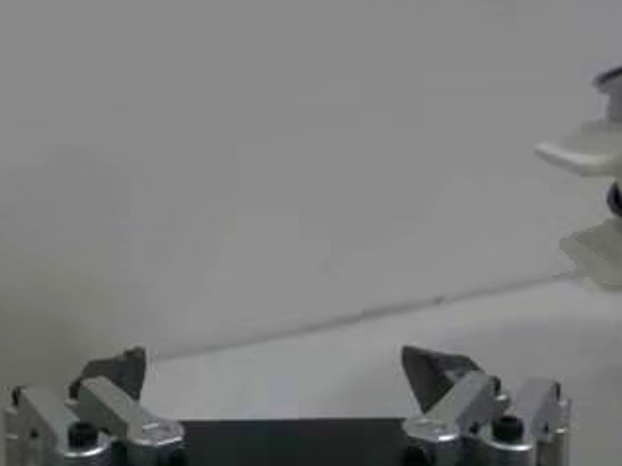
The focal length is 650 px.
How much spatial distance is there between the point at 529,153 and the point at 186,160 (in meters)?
0.357

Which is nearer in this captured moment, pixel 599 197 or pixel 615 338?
pixel 615 338

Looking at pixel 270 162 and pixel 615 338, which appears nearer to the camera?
pixel 615 338

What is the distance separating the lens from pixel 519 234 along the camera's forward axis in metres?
0.703

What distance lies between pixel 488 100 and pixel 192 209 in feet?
1.082

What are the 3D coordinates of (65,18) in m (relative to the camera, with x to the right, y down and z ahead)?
(-0.264, -0.230, 0.658)

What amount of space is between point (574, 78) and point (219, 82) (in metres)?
0.356

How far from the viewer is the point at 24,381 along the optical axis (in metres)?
0.755

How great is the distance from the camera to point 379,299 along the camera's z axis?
72.2cm

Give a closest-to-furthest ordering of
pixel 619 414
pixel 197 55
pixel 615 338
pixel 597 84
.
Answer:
pixel 597 84, pixel 619 414, pixel 615 338, pixel 197 55

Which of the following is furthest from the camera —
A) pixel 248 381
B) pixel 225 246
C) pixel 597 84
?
pixel 225 246

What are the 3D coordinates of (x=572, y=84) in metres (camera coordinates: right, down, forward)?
(0.257, -0.147, 0.666)

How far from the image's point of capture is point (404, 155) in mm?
685

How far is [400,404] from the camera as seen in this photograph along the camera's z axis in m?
0.519

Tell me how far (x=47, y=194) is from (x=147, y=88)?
16.8cm

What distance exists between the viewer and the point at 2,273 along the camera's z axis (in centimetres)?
72.5

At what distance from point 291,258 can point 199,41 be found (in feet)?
0.827

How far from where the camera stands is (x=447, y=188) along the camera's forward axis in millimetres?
693

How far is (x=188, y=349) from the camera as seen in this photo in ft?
2.430

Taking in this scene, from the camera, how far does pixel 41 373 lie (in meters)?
0.753

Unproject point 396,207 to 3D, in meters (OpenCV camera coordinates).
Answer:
(0.089, -0.027, 0.699)

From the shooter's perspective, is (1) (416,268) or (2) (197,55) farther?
(1) (416,268)

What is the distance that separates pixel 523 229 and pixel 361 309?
0.620 ft
